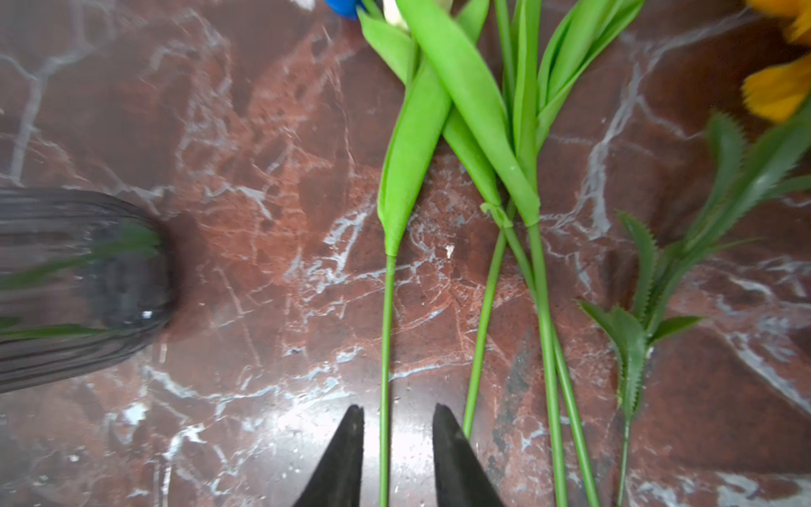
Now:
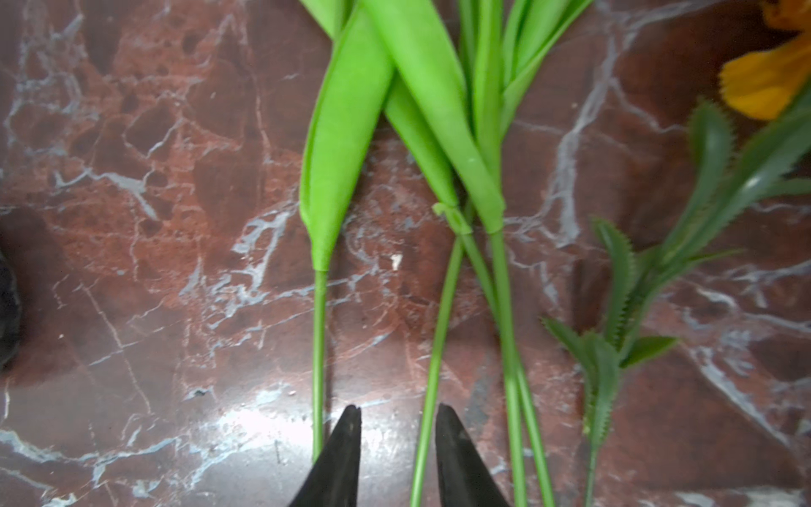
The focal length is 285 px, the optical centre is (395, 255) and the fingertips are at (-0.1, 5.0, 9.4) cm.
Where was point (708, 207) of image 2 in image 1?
[725, 201]
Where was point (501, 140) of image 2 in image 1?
[537, 151]
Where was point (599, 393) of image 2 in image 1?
[628, 364]
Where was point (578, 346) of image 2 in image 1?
[608, 322]
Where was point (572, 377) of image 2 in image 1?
[606, 354]
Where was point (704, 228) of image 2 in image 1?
[722, 219]
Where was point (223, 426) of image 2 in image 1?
[311, 378]
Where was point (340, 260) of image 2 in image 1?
[404, 250]
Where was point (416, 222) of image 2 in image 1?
[466, 219]
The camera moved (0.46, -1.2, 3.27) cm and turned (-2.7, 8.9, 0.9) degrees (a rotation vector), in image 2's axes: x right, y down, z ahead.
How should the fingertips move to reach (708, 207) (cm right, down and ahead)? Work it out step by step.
Same point in image 1: (725, 201)
Lens distortion: small
Without the rotation = (725, 201) rotated by (2.7, -8.9, -0.9) degrees = (638, 192)
Disparity in x = 638 - 708 = -70 px
Pixels from centre = 638 - 395 = 243 px
Depth = (focal length × move right - pixels from centre × move ahead) / disparity = (285 × 0.46 - 243 × 3.27) / (-70) = (131.1 - 794.61) / (-70) = -663.51 / (-70) = 9.5 cm
Right of the camera = (x - centre x) × depth / focal length = (708 - 395) × 9.5 / 285 = 10.4 cm
Down from the camera = (y - centre y) × depth / focal length = (207 - 255) × 9.5 / 285 = -1.6 cm
From the fingertips = (right, down, depth) - fingertips = (10.4, -1.6, 9.5) - (-0.1, 5.0, 9.4) = (10.5, -6.6, 0.1) cm
Is that point where the fingertips would close? no
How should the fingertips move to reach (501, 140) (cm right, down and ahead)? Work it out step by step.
Same point in image 1: (537, 151)
Lens distortion: small
Without the rotation = (537, 151) rotated by (2.7, -8.9, -0.9) degrees = (486, 141)
Disparity in x = 486 - 501 = -15 px
Pixels from centre = 486 - 395 = 91 px
Depth = (focal length × move right - pixels from centre × move ahead) / disparity = (285 × 0.46 - 91 × 3.27) / (-15) = (131.1 - 297.57) / (-15) = -166.47 / (-15) = 11.1 cm
Right of the camera ≈ 4.1 cm
Down from the camera ≈ -4.2 cm
From the fingertips = (right, down, depth) - fingertips = (4.1, -4.2, 11.1) - (-0.1, 5.0, 9.4) = (4.2, -9.2, 1.7) cm
Is that point where the fingertips would close? no
